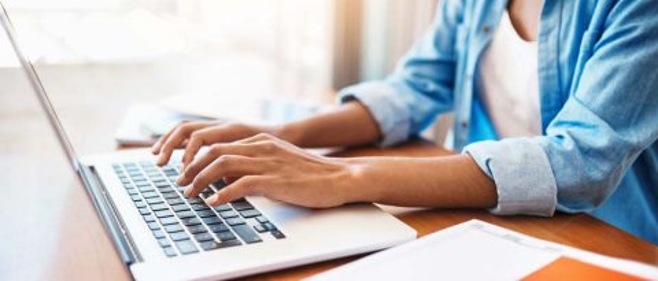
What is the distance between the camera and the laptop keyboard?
around 88.3 cm

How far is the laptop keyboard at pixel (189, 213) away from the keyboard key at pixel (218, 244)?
around 7.7 cm

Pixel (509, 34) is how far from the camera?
around 119.1 cm

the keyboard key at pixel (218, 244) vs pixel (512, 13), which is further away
pixel (512, 13)

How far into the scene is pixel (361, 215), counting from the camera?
around 89.8 cm

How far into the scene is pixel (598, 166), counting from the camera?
around 93.4 cm

